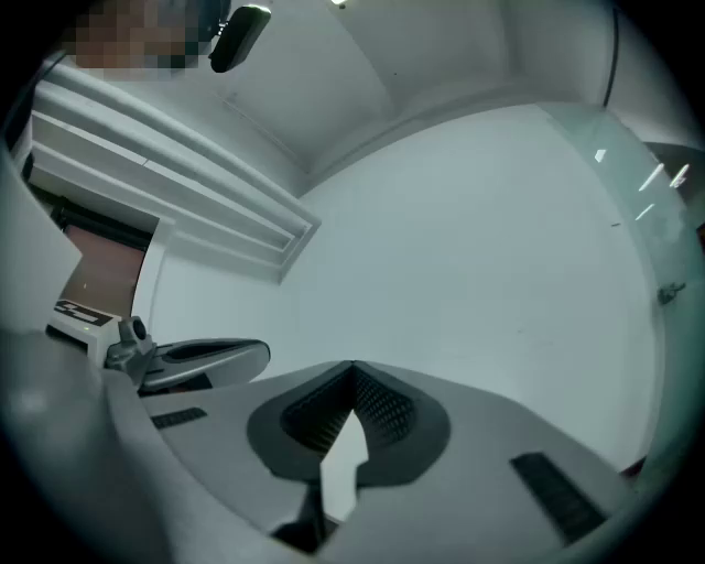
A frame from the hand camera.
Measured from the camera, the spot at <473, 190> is 23.6 inches away.
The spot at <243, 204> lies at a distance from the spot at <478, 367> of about 57.6 inches.
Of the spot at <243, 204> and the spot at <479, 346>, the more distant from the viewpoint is the spot at <243, 204>.
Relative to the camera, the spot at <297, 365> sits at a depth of 38.4 inches.
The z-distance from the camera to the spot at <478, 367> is 19.1 inches.
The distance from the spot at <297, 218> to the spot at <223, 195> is 20.5 inches.
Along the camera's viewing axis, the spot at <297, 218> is 44.1 inches out.
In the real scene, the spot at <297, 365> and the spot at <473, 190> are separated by 53.7 inches, point to point.
